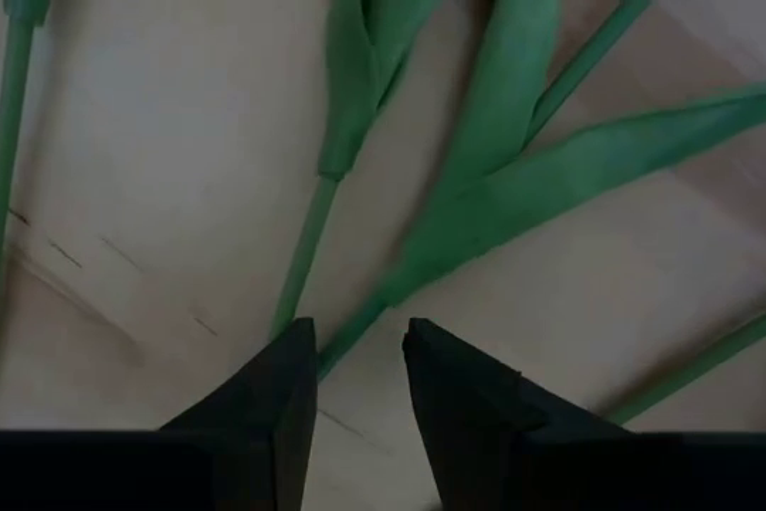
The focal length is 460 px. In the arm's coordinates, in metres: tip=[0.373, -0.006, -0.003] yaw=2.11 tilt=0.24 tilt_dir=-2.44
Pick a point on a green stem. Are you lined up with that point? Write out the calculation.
Green stem: pixel (363, 325)
Spot straight below the gripper: (366, 335)
Offset right in the picture ≈ -0.001 m
Offset up in the picture ≈ 0.003 m
Picture right, in the arm's axes = (cos(yaw), sin(yaw)) = (cos(2.11), sin(2.11)) = (-0.513, 0.858)
Picture up, in the arm's axes = (-sin(yaw), cos(yaw)) = (-0.858, -0.513)
Move = offset right * picture right + offset up * picture up = -0.001 * (-0.513, 0.858) + 0.003 * (-0.858, -0.513) = (-0.002, -0.002) m
New position = tip + move = (0.373, -0.006) + (-0.002, -0.002) = (0.371, -0.008) m
Distance to move = sqrt((-0.002)^2 + (-0.002)^2) = 0.003 m
Lined up (within 0.02 m)? 0.003 < 0.02, so yes
